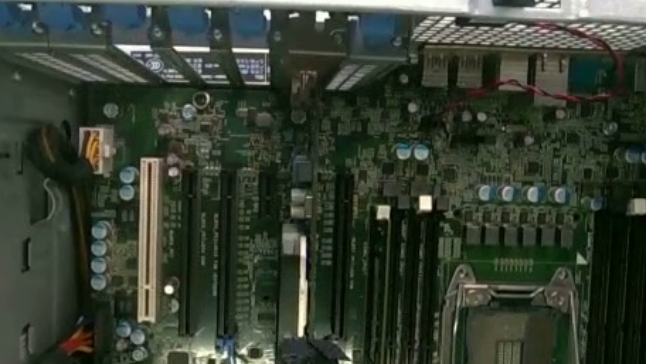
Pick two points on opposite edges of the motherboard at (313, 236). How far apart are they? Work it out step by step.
True size ~ 27.2 cm
Endpoints: (93, 226), (595, 249)
Apparent size = sqrt((595 - 93)**2 + (249 - 226)**2) = 503 px
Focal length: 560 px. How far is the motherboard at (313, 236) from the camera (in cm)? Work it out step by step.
Depth = focal length * true size / apparent size = 560 * 27.2 / 503 = 30.3 cm
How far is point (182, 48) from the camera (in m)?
0.19
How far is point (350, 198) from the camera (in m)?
0.30
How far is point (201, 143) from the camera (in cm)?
29.8
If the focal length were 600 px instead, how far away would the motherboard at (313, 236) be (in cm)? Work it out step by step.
Depth = focal length * true size / apparent size = 600 * 27.2 / 503 = 32.4 cm
